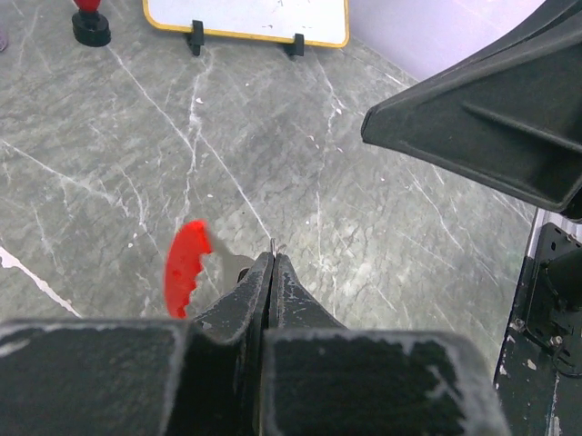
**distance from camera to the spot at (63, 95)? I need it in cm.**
38.3 cm

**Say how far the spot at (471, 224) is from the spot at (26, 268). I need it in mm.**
491 mm

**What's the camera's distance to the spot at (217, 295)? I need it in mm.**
322 mm

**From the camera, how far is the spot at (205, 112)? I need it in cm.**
43.2 cm

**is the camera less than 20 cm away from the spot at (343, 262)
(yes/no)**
No

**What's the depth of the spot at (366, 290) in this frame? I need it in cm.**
37.1 cm

